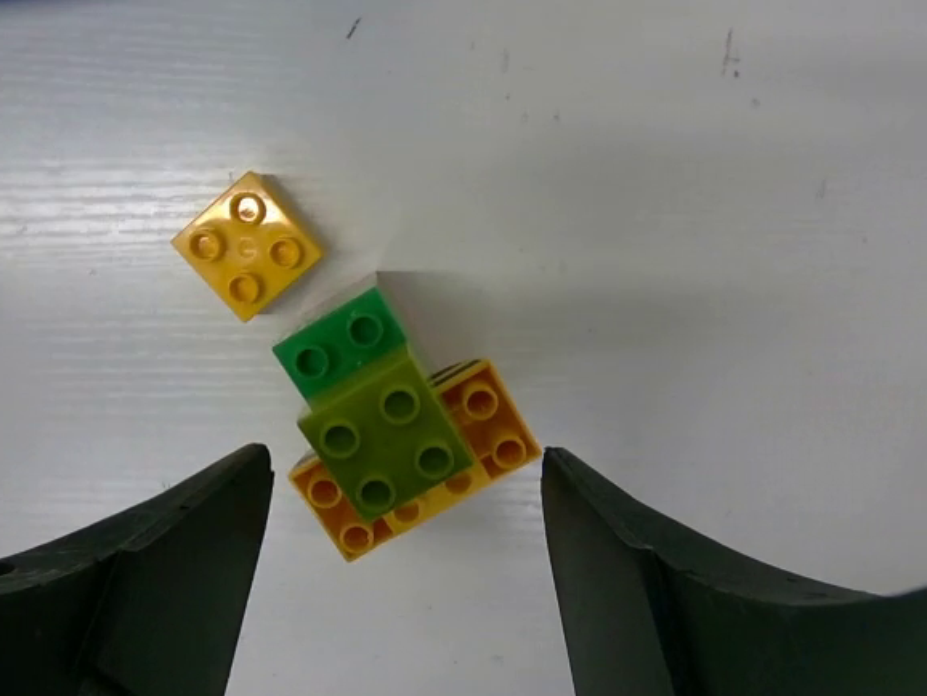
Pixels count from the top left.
Query: Quick one: fingertip distance to the orange-yellow brick at (x=247, y=244), in centimetres? Use a full sentence.
Result: The orange-yellow brick at (x=247, y=244) lies roughly 8.1 cm from the fingertips.
Query: How far into the scene is the lime green lego at (x=384, y=433), counting from the camera, in centimetres? Use a full sentence.
Result: The picture puts the lime green lego at (x=384, y=433) at a depth of 14.8 cm.
Query: Check whether the end effector's approach axis comes within 2 cm of the lime green lego at (x=384, y=433).
Result: yes
